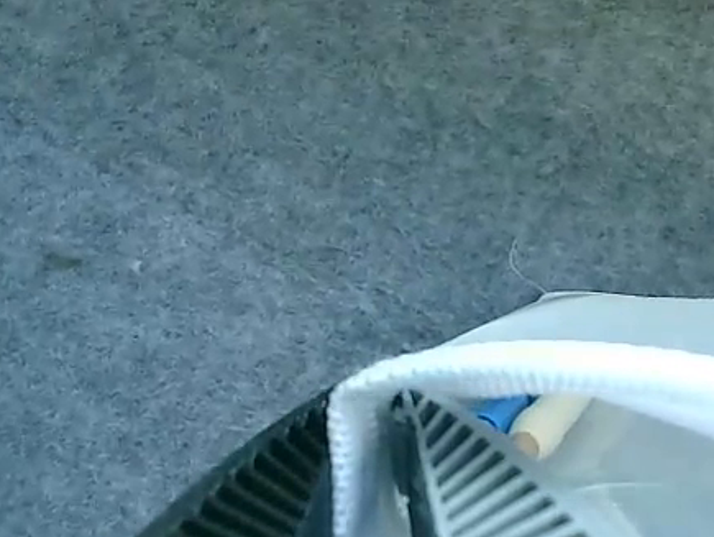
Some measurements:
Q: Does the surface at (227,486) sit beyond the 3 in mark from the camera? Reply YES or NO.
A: YES
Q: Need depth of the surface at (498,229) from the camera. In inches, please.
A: 11.2
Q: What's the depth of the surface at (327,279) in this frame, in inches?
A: 10.9
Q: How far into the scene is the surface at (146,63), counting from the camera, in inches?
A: 11.5
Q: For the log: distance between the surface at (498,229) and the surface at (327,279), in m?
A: 0.069
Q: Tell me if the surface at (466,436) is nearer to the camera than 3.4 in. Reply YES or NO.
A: NO
